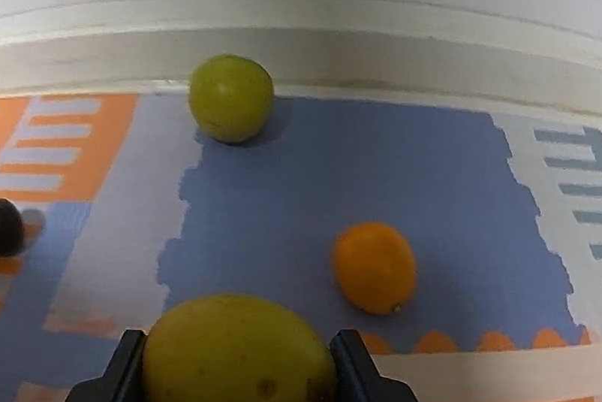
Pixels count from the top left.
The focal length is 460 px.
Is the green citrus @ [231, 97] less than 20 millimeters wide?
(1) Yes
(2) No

2

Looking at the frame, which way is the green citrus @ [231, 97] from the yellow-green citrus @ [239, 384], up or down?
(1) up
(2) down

1

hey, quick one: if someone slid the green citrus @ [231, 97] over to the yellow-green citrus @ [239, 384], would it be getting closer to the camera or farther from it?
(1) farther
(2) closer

2

